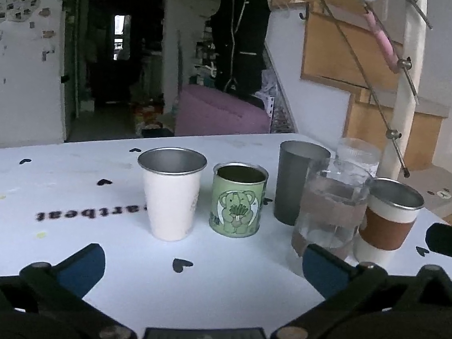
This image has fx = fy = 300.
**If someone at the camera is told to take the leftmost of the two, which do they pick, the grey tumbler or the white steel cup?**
the white steel cup

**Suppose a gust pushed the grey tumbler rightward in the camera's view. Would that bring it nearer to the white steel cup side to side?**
no

